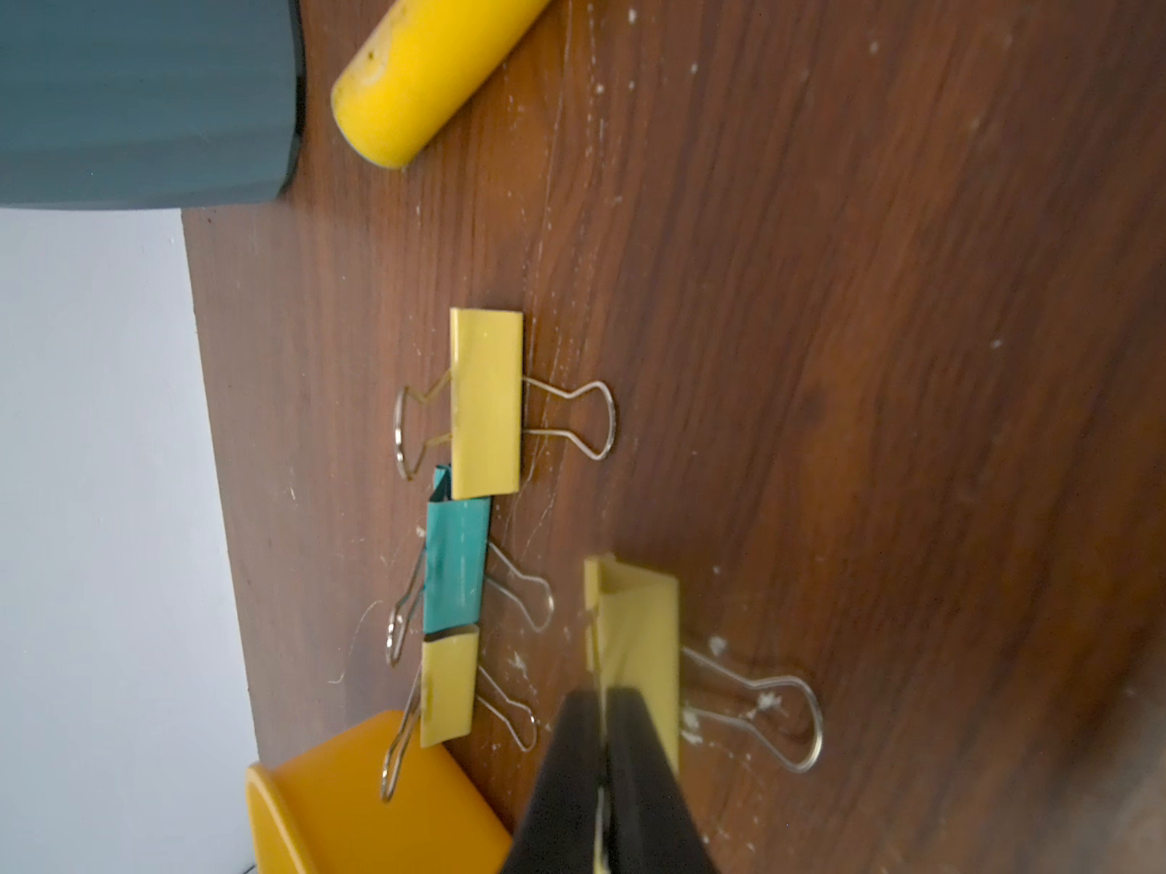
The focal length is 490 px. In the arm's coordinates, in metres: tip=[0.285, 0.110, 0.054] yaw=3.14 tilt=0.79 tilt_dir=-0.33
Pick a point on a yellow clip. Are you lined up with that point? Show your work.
Yellow clip: at (643, 628)
Where the gripper would land if lowered straight down: (686, 632)
Error right in the image ≈ -0.008 m
Error up in the image ≈ 0.002 m
Image right, in the arm's axes = (cos(yaw), sin(yaw)) = (cos(3.14), sin(3.14)) = (-1.000, 0.002)
Image up, in the arm's axes = (-sin(yaw), cos(yaw)) = (-0.002, -1.000)
Move = error right · image right + error up · image up = -0.008 · (-1.000, 0.002) + 0.002 · (-0.002, -1.000) = (0.008, -0.002) m
Target = tip + move = (0.285, 0.110) + (0.008, -0.002) = (0.293, 0.108) m
Distance to move = √(0.008² + (-0.002)²) = 0.008 m
Lined up (within 0.02 m)? 0.008 < 0.02, so yes
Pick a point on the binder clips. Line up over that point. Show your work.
Binder clips: at (486, 401)
Where the gripper would land if lowered straight down: (686, 632)
Error right in the image ≈ -0.061 m
Error up in the image ≈ 0.049 m
Image right, in the arm's axes = (cos(yaw), sin(yaw)) = (cos(3.14), sin(3.14)) = (-1.000, 0.002)
Image up, in the arm's axes = (-sin(yaw), cos(yaw)) = (-0.002, -1.000)
Move = error right · image right + error up · image up = -0.061 · (-1.000, 0.002) + 0.049 · (-0.002, -1.000) = (0.061, -0.049) m
Target = tip + move = (0.285, 0.110) + (0.061, -0.049) = (0.346, 0.061) m
Distance to move = √(0.061² + (-0.049)²) = 0.078 m
Lined up to begin with (within 0.02 m)? 0.078 ≥ 0.02, so no
